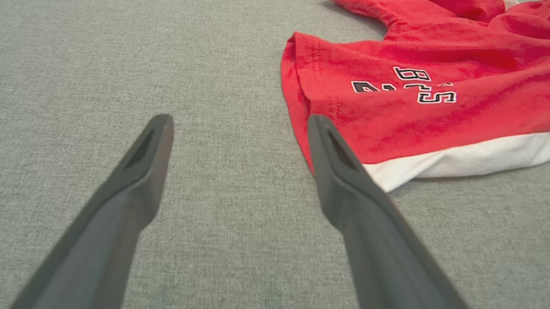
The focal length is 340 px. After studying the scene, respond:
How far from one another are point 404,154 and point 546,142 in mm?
100

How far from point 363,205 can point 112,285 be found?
0.055m

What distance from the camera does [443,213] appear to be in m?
0.201

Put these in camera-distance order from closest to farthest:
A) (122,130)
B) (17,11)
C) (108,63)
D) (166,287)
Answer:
(166,287) → (122,130) → (108,63) → (17,11)

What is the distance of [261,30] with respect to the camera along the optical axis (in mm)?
300

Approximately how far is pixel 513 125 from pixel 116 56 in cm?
28.3

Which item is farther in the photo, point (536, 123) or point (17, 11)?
point (17, 11)

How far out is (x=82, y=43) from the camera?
0.252m

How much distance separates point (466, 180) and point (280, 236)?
121 millimetres

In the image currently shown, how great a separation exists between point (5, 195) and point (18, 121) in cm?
5.6

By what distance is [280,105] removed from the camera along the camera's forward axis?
235mm

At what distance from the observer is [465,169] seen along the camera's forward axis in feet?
0.692

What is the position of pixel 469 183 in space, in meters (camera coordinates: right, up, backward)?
(0.115, -0.016, -0.217)

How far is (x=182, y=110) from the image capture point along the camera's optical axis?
0.217m

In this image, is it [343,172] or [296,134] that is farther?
[296,134]

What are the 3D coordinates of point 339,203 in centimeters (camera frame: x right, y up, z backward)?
(1.5, -1.1, -8.5)

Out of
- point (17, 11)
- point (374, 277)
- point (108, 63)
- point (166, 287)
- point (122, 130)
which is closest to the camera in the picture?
point (374, 277)

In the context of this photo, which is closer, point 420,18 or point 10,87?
point 10,87

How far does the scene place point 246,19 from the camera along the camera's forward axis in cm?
31.4

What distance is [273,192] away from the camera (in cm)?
19.2

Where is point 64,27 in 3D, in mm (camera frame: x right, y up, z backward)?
(-187, 113, -267)

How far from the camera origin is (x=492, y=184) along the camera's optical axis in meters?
0.218
